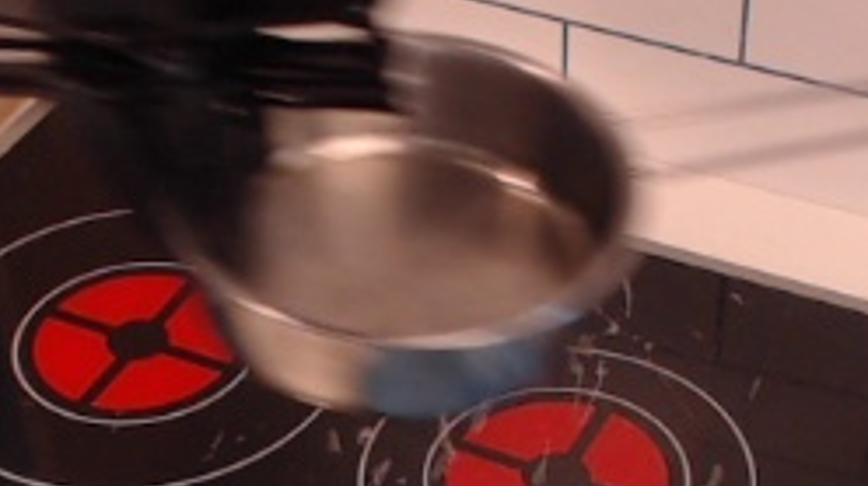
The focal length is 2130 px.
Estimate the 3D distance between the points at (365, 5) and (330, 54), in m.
0.022
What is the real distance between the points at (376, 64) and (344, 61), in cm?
0.7
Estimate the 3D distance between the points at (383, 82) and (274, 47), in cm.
2.5
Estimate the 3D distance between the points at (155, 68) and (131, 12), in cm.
2.2
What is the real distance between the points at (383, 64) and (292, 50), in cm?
2.0
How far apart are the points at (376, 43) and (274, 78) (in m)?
0.023
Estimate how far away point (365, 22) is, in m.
0.416
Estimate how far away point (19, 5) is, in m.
0.420
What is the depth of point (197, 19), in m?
0.412
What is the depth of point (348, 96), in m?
0.430
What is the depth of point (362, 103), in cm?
43.1
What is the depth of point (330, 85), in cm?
42.8
